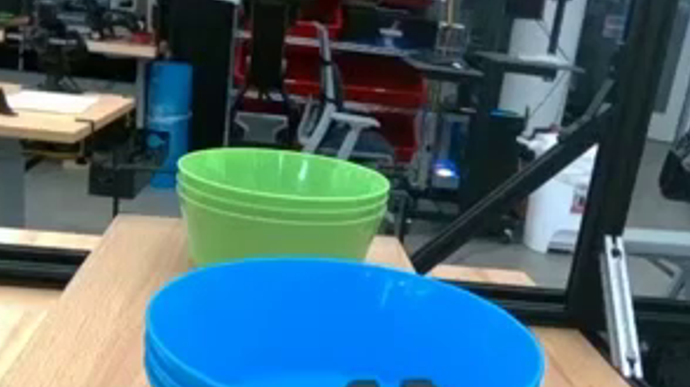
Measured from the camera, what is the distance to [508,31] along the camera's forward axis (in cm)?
392.1

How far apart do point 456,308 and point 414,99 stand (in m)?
3.65

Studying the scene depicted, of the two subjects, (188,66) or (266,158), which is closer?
(266,158)

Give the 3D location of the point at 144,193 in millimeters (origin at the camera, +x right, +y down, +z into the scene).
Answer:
(-610, 3, 2310)

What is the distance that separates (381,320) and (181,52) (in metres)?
3.86

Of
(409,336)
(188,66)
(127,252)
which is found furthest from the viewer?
(188,66)

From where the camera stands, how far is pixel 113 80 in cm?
375.6

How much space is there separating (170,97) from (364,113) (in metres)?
0.94

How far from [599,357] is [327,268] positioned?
1.809 feet

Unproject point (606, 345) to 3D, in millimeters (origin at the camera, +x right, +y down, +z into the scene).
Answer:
(270, 158, 779)

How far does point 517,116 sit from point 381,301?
3.66m

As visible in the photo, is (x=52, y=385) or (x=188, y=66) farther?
(x=188, y=66)

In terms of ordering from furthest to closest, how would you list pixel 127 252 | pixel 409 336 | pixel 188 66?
1. pixel 188 66
2. pixel 127 252
3. pixel 409 336

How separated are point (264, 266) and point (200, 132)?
3.81 meters

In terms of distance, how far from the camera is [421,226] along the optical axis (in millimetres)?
3934

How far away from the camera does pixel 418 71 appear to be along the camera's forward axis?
12.523 feet

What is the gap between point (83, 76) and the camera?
12.296ft

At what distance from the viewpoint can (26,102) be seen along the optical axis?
2037 millimetres

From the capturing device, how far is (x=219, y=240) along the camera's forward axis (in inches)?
15.23

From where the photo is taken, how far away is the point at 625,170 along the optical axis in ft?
2.54

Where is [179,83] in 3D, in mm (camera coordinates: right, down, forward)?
(-793, -517, 3699)

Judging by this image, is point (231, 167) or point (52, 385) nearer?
point (52, 385)

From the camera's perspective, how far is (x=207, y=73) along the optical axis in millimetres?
3997
